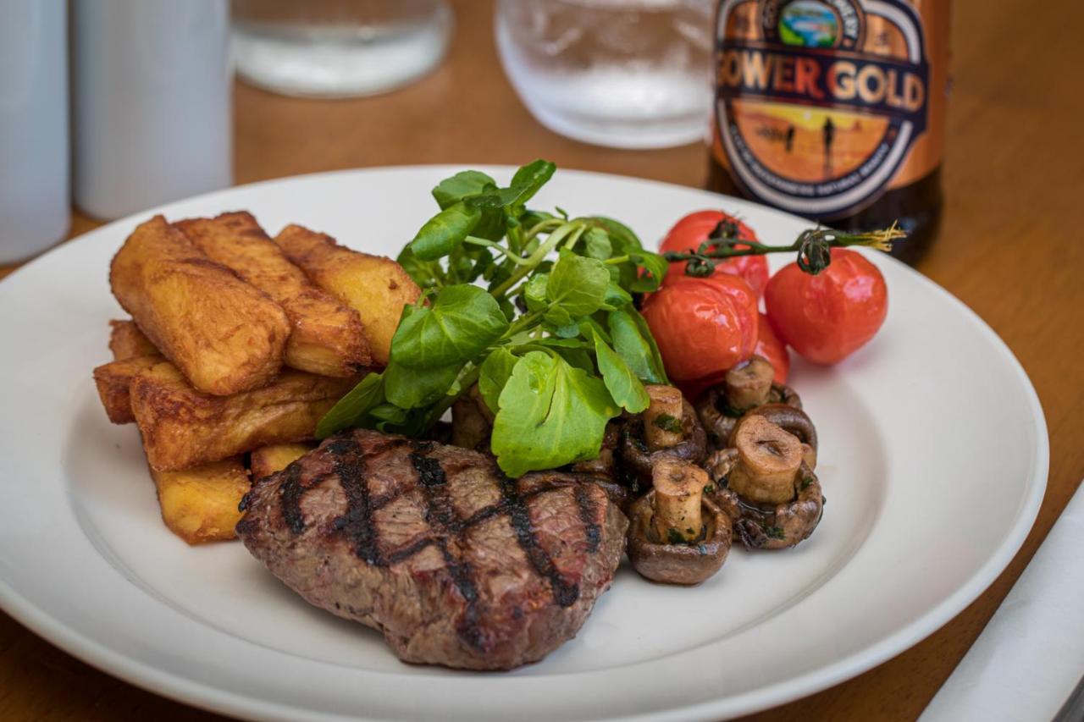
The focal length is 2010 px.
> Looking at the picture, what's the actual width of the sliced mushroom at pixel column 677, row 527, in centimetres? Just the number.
2.7
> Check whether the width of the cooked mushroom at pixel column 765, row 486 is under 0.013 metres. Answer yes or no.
no
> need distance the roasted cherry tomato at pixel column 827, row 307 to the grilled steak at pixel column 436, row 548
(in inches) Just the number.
6.8
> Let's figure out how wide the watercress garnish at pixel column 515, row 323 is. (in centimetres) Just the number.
8.5
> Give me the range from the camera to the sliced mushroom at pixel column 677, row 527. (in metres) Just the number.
0.533
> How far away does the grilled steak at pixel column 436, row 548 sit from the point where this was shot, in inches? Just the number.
19.9
